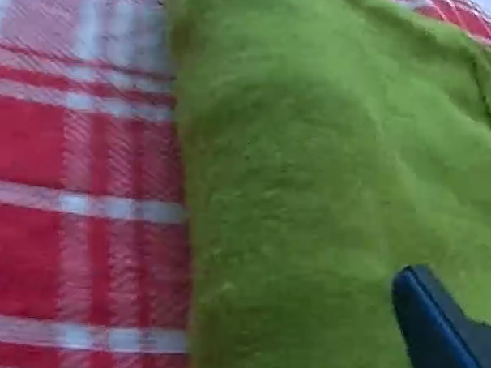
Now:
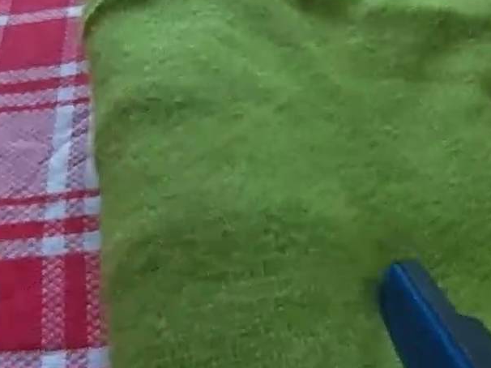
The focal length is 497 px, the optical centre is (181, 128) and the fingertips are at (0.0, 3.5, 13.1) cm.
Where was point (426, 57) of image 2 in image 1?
[410, 56]
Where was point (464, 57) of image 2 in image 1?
[434, 67]
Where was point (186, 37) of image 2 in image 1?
out of view
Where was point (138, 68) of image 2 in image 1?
out of view
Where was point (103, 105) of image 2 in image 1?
out of view
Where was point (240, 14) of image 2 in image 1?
out of view
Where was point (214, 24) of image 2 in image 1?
out of view
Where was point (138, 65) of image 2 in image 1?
out of view
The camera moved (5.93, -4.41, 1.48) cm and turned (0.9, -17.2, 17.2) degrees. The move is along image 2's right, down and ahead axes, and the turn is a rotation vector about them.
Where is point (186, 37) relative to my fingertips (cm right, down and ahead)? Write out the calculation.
Same point in image 1: out of view, so can't triangulate
Depth by eye ≈ 16.8 cm
Right of the camera = (x − centre x) × depth / focal length = (186 − 181) × 16.8 / 497 = 0.2 cm
Down from the camera = (y − centre y) × depth / focal length = (37 − 128) × 16.8 / 497 = -3.1 cm
Offset = (right, down, depth) − fingertips = (0.2, -3.1, 16.8) − (0.0, 3.5, 13.1) = (0.2, -6.6, 3.7) cm
Between the fingers? no
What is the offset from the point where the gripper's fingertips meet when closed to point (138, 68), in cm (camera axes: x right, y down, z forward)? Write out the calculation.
Same point in image 1: out of view, so can't triangulate
Depth by eye ≈ 16.1 cm
Right of the camera = (x − centre x) × depth / focal length = (138 − 181) × 16.1 / 497 = -1.4 cm
Down from the camera = (y − centre y) × depth / focal length = (68 − 128) × 16.1 / 497 = -1.9 cm
Offset = (right, down, depth) − fingertips = (-1.4, -1.9, 16.1) − (0.0, 3.5, 13.1) = (-1.4, -5.4, 3.0) cm
Between the fingers? no
